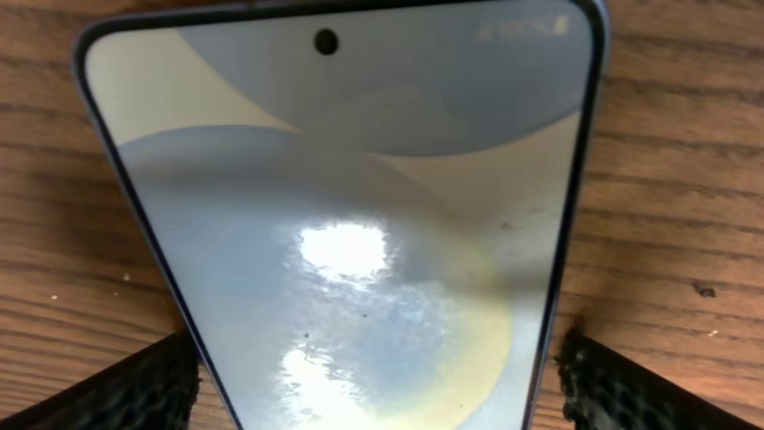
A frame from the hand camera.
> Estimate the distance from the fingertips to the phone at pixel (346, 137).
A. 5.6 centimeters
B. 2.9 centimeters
A. 5.6 centimeters
